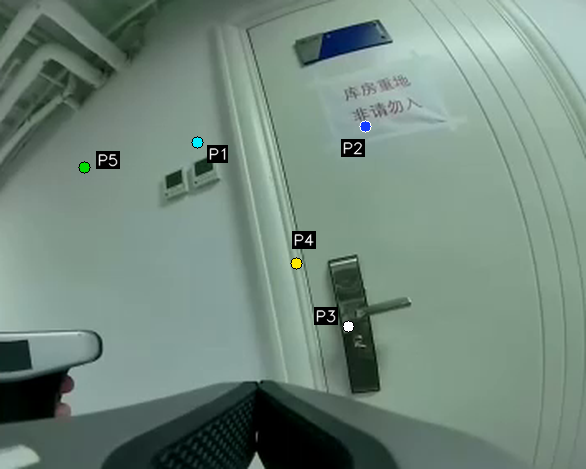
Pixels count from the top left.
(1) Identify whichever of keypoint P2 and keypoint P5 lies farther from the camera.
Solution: keypoint P5
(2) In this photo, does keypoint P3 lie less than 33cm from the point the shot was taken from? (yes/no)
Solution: no
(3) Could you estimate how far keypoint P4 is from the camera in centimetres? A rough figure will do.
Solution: 61cm
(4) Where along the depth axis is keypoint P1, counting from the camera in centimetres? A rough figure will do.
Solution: 73cm
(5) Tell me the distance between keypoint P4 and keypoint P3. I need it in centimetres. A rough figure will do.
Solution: 20cm
